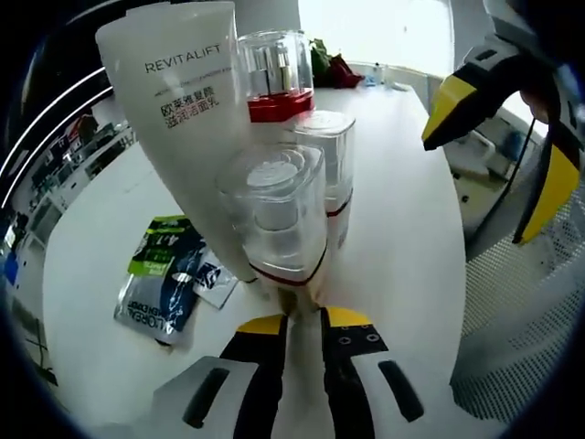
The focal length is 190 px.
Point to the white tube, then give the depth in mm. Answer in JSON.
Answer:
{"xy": [187, 119], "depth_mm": 53}

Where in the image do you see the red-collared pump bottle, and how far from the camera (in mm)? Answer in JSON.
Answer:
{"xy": [271, 75], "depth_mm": 77}

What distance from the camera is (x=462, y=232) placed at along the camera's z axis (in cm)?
16.5

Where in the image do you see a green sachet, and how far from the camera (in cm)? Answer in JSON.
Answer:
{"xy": [163, 279], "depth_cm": 15.5}

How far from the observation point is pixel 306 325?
0.129 m

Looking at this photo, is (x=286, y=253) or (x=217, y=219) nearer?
(x=286, y=253)

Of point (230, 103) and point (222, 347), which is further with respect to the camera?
point (222, 347)

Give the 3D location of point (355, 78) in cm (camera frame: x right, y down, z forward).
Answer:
(30.1, -72.6, 76.9)

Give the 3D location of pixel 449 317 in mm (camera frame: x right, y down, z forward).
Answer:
(129, 83, 110)

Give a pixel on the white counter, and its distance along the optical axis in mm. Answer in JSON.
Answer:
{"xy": [402, 247], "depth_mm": 166}

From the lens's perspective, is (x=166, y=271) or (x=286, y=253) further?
(x=166, y=271)

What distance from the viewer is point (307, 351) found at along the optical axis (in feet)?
0.376

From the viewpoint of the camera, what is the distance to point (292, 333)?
0.125 m

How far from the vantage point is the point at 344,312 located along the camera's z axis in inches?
3.48

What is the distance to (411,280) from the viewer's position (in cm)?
14.1

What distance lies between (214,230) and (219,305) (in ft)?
0.298

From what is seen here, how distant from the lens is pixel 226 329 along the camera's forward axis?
0.423 feet

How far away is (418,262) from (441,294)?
3.8cm

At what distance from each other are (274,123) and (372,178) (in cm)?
19.3

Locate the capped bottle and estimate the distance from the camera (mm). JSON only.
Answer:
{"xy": [274, 219], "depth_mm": 51}

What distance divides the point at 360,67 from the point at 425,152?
2103 millimetres

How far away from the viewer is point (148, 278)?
0.156 m
